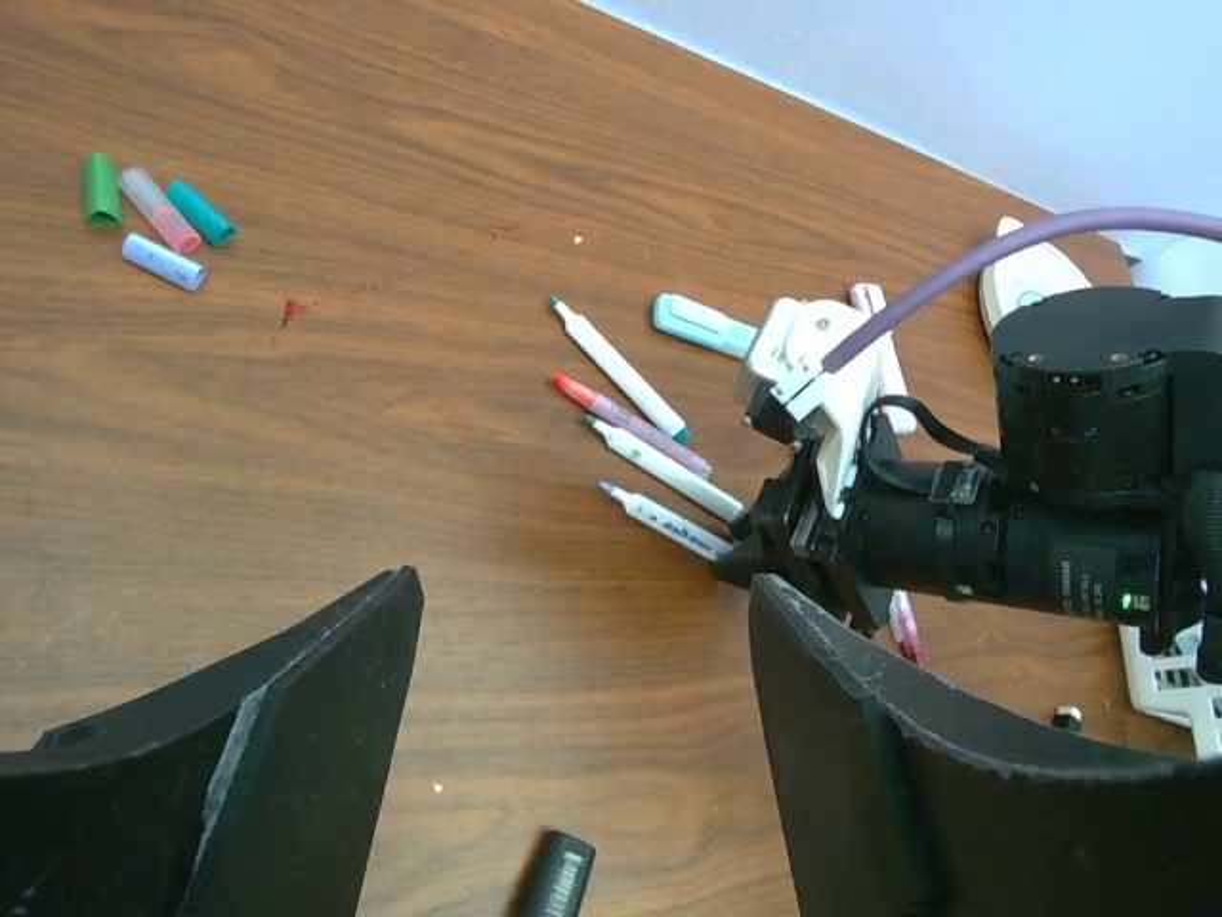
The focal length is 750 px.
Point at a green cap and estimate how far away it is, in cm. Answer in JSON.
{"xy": [104, 209], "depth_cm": 31.2}
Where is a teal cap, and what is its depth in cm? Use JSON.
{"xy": [201, 214], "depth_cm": 33.2}
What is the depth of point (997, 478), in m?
0.280
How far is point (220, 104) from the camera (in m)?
0.365
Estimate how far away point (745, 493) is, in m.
0.449
